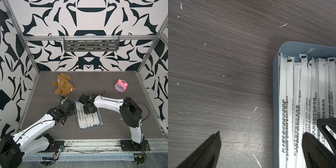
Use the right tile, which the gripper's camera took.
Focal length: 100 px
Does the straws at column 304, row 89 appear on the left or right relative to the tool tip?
It's right for the straws at column 304, row 89.
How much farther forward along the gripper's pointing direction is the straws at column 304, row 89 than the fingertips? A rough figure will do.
0.12m along the approach axis.
